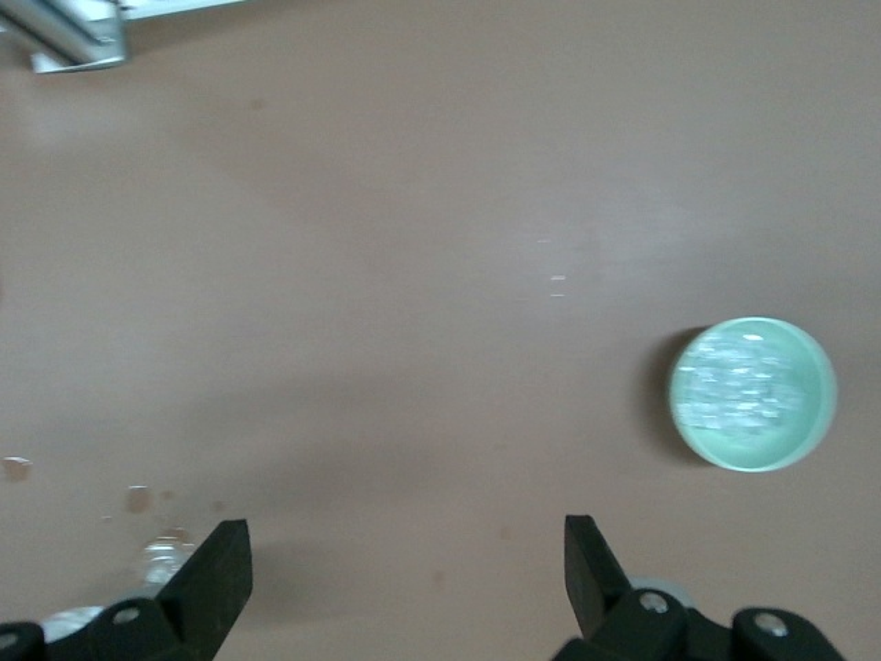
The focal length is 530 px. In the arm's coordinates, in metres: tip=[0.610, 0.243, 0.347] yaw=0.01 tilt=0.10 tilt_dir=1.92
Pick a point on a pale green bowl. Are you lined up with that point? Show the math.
Pale green bowl: at (781, 361)
Spot straight below the gripper: (442, 388)
Gap right in the picture ≈ 0.309 m
Gap up in the picture ≈ 0.024 m
Picture right, in the arm's axes = (cos(yaw), sin(yaw)) = (cos(0.01), sin(0.01)) = (1.000, 0.010)
Picture up, in the arm's axes = (-sin(yaw), cos(yaw)) = (-0.010, 1.000)
Move = gap right × picture right + gap up × picture up = 0.309 × (1.000, 0.010) + 0.024 × (-0.010, 1.000) = (0.309, 0.027) m
Target = tip + move = (0.610, 0.243) + (0.309, 0.027) = (0.919, 0.270) m
Length of the move = √(0.309² + 0.027²) = 0.310 m
Lined up (within 0.02 m)? 0.310 ≥ 0.02, so no
